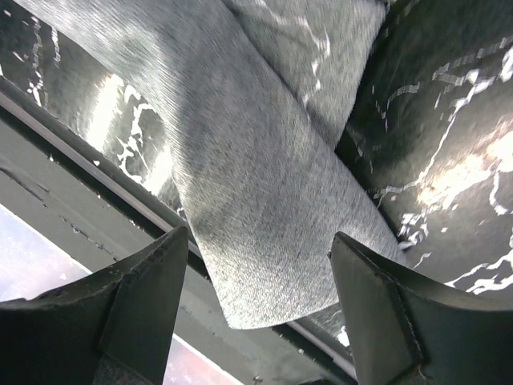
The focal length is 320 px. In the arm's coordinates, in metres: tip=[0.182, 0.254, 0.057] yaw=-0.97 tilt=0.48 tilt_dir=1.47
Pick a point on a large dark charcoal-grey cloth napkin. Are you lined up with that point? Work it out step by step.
Large dark charcoal-grey cloth napkin: pixel (268, 192)
Spot straight below the gripper: (255, 236)
Offset right in the image ~ 0.003 m
Offset up in the image ~ 0.020 m
Image right, in the arm's axes = (cos(yaw), sin(yaw)) = (cos(-0.97), sin(-0.97)) = (0.565, -0.825)
Image up, in the arm's axes = (-sin(yaw), cos(yaw)) = (0.825, 0.565)
Move = offset right * image right + offset up * image up = 0.003 * (0.565, -0.825) + 0.020 * (0.825, 0.565) = (0.018, 0.009) m
New position = tip + move = (0.182, 0.254) + (0.018, 0.009) = (0.200, 0.263) m
Distance to move = sqrt(0.018**2 + 0.009**2) = 0.02012 m
Lined up (within 0.02 m)? 0.02012 >= 0.02, so no
